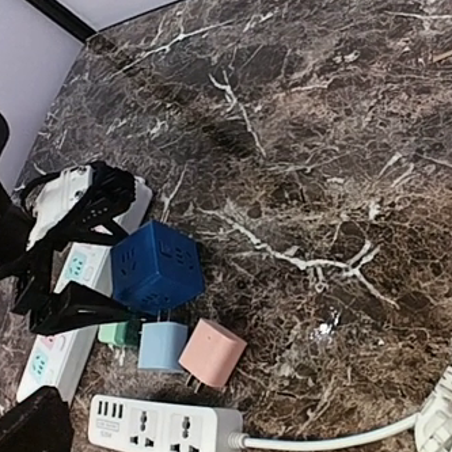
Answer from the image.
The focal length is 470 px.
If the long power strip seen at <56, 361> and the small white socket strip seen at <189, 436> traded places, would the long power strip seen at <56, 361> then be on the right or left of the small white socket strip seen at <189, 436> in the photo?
right
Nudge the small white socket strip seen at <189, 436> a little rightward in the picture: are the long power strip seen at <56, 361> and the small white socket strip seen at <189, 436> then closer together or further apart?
further apart
